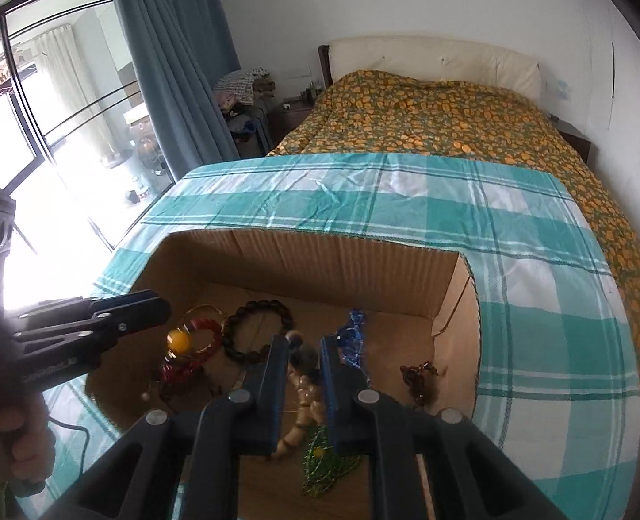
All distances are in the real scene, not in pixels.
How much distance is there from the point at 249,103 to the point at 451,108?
1.498 meters

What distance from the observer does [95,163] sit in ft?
6.580

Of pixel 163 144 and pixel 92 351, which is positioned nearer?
pixel 92 351

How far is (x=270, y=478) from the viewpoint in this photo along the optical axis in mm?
163

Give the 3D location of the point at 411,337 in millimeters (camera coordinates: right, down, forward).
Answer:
(86, 71, 235)

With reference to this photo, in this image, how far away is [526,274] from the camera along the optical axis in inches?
10.02

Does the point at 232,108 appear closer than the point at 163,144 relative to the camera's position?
No

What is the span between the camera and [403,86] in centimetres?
149.9

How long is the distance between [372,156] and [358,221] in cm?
20.6

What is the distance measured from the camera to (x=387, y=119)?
1.412m

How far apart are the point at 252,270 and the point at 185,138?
5.270ft

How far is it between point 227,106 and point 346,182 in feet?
5.983

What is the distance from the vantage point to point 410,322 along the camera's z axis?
0.807 feet

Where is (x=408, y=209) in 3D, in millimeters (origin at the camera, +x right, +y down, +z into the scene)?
(124, -72, 366)

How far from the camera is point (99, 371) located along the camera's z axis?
0.178m

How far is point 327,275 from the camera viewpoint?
0.242m

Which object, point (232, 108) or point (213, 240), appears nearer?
point (213, 240)

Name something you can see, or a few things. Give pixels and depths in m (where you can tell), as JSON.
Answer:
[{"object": "beige wooden bead strand", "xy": [307, 394]}, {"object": "blue curtain", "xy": [174, 54], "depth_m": 1.145}]
